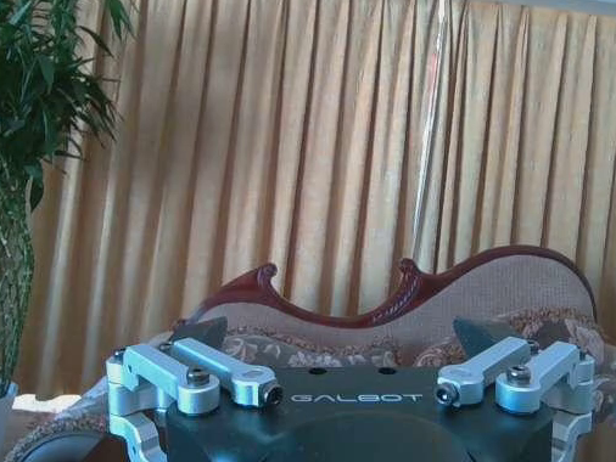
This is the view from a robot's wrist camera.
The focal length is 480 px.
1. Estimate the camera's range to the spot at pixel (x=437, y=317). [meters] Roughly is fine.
Somewhere near 1.91 meters.
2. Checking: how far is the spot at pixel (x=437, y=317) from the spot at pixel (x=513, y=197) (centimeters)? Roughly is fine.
Best guess: 100 centimeters.
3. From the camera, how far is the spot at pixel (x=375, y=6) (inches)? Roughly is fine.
That's 97 inches.
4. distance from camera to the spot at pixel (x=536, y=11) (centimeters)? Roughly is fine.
Close to 252 centimeters.
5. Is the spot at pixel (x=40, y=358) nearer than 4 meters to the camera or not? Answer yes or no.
yes
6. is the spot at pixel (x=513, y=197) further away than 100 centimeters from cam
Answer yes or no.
yes
